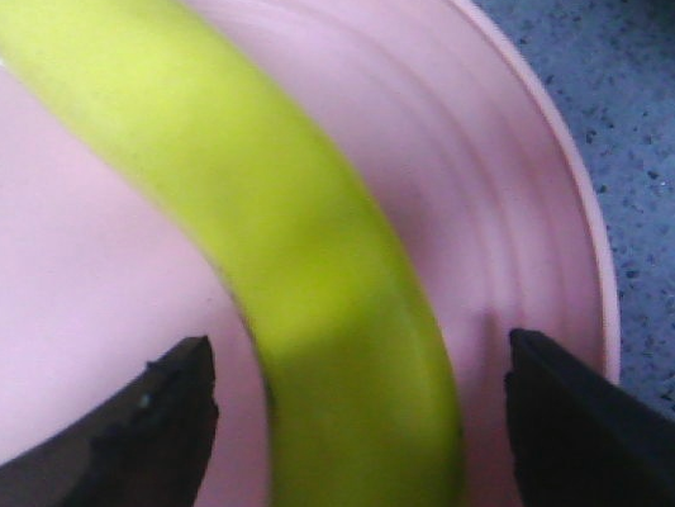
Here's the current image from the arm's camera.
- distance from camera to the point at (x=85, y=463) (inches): 3
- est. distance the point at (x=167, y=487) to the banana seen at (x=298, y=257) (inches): 2
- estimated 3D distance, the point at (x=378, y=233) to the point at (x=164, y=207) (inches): 2
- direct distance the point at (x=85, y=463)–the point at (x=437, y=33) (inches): 5
